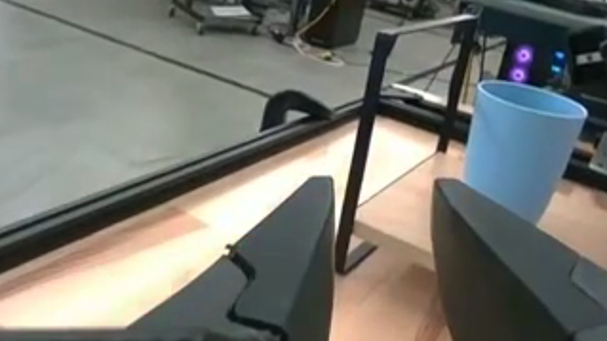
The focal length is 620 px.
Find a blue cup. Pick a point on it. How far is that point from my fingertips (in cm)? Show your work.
Where the fingertips would meet: pixel (385, 203), depth ≈ 11.0 cm
Blue cup: pixel (528, 120), depth ≈ 41.8 cm
Ahead = object depth - fingertip depth = 41.8 - 11.0 = 30.8 cm
Right of the fingertips ≈ 12.5 cm
Down from the fingertips ≈ -0.2 cm
Distance = √(ahead² + right² + down²) = √(30.8² + 12.5² + (-0.2)²) = 33.2 cm
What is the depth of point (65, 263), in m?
0.369
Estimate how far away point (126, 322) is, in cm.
34.0
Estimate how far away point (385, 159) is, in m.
0.567
